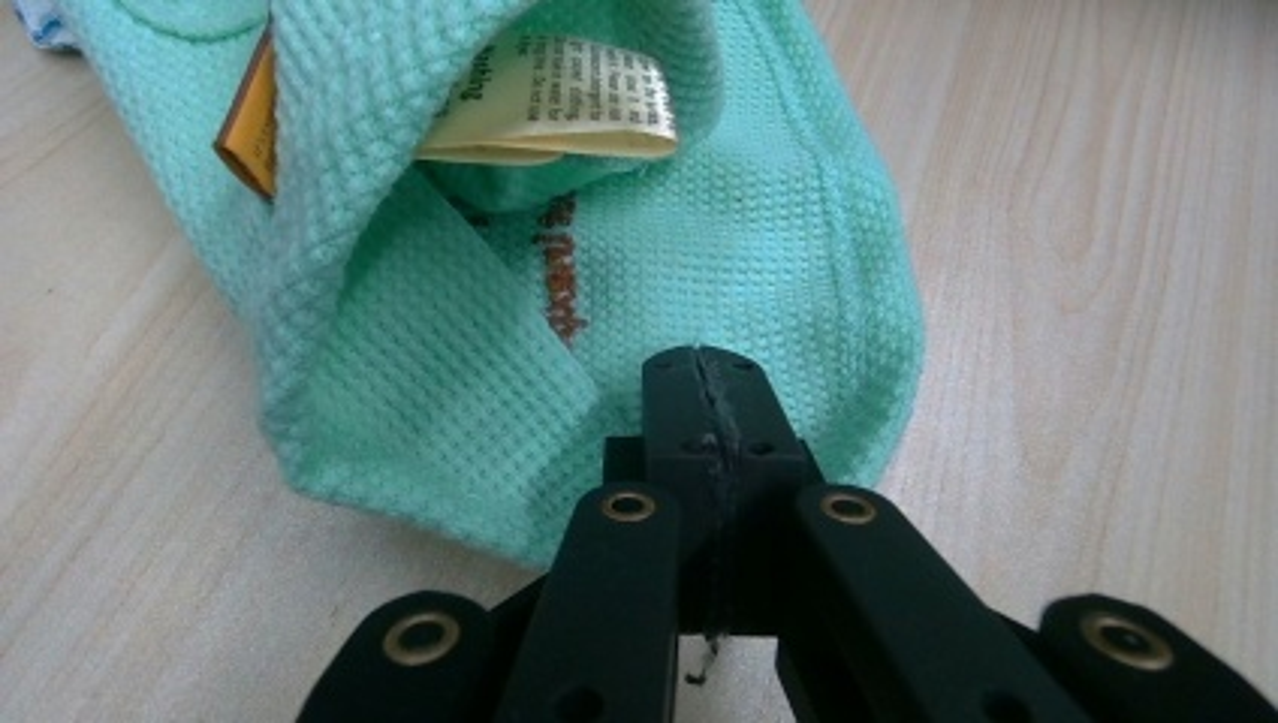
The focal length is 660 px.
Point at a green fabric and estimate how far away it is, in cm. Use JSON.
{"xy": [441, 414], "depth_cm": 8.7}
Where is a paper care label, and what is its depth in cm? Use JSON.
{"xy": [556, 97], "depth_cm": 7.1}
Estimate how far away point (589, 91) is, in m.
0.072
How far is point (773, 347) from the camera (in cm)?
10.2
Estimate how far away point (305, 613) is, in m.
0.098
